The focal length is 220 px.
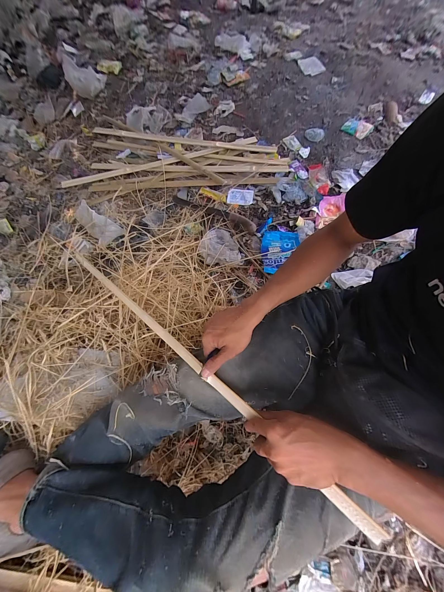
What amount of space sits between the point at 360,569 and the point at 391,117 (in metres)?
1.61

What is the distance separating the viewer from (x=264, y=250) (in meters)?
0.81

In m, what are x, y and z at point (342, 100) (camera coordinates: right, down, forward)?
(0.592, -0.958, 1.069)

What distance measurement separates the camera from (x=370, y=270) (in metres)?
0.76

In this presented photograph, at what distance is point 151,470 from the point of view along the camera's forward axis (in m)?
0.55

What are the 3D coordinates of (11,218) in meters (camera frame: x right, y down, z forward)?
(-0.900, -0.332, 0.934)

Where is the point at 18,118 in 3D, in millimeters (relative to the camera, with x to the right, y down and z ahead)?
(-1111, -966, 1191)

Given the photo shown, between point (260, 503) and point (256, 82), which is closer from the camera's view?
point (260, 503)

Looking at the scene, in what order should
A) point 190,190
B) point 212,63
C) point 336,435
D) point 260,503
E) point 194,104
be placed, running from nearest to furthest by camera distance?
point 336,435, point 260,503, point 190,190, point 194,104, point 212,63

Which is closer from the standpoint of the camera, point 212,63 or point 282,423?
point 282,423

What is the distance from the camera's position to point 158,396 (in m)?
0.41

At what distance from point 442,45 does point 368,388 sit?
81.37 inches

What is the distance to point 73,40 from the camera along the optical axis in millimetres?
1383

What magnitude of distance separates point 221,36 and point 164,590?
2168mm

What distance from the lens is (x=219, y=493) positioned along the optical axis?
1.224 ft

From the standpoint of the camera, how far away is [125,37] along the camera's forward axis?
4.254 feet

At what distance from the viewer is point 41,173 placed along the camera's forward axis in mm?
1048

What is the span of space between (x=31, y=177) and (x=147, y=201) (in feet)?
2.04

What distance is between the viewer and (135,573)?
30.9cm

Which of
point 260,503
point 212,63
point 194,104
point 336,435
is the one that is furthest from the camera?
point 212,63

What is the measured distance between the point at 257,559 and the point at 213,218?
2.963ft

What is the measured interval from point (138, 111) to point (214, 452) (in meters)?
1.48
